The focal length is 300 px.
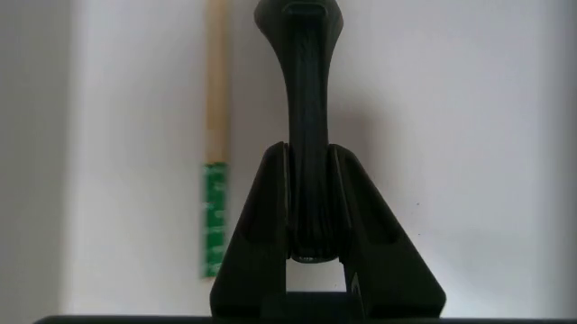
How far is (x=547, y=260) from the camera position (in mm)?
181

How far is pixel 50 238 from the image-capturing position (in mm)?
185

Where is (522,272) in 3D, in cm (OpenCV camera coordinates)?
(14.4, 6.8, 18.2)

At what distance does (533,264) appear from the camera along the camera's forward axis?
18.2cm

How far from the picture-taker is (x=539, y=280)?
0.594ft

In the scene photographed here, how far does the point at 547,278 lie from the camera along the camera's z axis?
7.10 inches

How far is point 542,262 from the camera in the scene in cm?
18.1

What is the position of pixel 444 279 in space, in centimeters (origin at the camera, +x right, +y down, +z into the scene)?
(9.6, 7.3, 18.3)

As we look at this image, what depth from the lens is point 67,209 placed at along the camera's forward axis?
0.191m

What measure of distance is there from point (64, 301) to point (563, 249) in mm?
316

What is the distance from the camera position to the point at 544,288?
18.1cm

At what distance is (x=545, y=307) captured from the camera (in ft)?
0.590

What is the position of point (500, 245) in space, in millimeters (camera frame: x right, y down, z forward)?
(131, 52, 183)

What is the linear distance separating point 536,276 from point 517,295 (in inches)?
0.64
